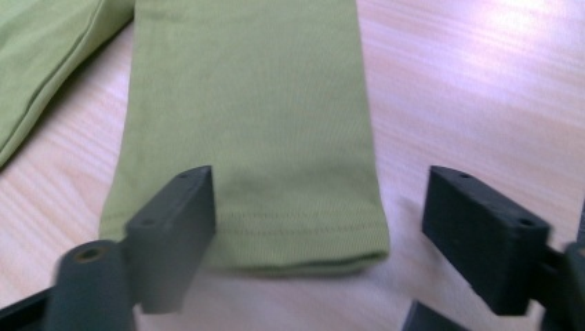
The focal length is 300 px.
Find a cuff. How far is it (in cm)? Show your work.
Location: (276, 242)
Endpoints: (295, 216), (297, 274)
Size in the image = √((297 − 295)² + (274 − 216)²) = 58 px
Physical size ≈ 2.0 cm
Depth = focal length × physical size / size in the image = 300 × 2.0 / 58 = 10.3 cm
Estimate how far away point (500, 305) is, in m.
0.064
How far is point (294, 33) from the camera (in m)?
0.155
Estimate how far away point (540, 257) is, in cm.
6.0
